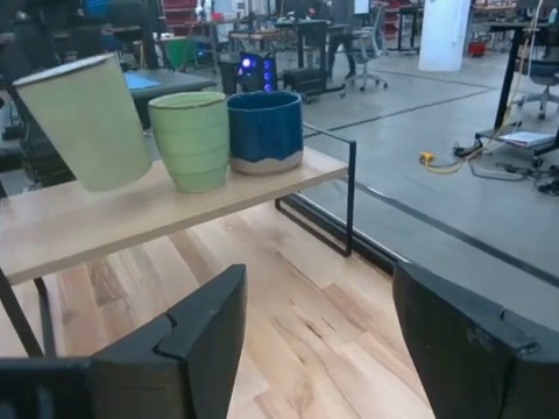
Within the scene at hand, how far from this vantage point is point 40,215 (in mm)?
420

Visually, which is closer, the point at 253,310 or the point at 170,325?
the point at 170,325

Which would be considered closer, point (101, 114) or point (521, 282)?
point (101, 114)

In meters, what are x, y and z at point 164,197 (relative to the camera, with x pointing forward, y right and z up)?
(0.447, -0.135, 0.014)

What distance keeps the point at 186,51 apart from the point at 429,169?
3.861 metres

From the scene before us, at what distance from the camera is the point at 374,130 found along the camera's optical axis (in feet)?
12.242

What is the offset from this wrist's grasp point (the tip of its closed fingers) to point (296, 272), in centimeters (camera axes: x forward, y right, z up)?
(43.7, 1.3, -7.2)

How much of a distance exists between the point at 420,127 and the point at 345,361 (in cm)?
371.2

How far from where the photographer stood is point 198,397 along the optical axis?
0.217 feet

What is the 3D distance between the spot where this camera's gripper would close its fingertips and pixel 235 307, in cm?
3.0

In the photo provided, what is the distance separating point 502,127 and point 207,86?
3.109m

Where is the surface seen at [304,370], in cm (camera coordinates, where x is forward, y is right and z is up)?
(39.9, 2.7, -17.1)

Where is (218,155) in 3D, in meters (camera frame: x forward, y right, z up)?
(0.442, -0.071, 0.063)

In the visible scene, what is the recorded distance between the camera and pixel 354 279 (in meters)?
0.525

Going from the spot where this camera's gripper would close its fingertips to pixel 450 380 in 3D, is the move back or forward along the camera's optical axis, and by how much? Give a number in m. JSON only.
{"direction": "back", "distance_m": 0.032}

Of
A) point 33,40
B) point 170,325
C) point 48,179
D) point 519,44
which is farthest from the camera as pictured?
point 519,44

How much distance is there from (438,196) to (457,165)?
57.4cm

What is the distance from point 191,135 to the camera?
410 millimetres

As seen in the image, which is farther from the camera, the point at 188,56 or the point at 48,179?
the point at 188,56

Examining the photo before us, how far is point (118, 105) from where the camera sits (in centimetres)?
36.3

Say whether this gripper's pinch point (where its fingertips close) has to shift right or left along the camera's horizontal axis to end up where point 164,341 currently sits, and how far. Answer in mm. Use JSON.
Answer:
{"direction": "left", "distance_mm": 31}

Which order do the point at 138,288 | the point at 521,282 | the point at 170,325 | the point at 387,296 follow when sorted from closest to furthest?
the point at 170,325
the point at 387,296
the point at 138,288
the point at 521,282

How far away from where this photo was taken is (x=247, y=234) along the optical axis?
2.119 ft

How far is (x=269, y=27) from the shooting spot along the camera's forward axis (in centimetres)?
488.2

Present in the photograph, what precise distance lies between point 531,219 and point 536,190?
44.3 centimetres

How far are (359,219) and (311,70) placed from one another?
3017 millimetres

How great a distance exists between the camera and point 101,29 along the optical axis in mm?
424
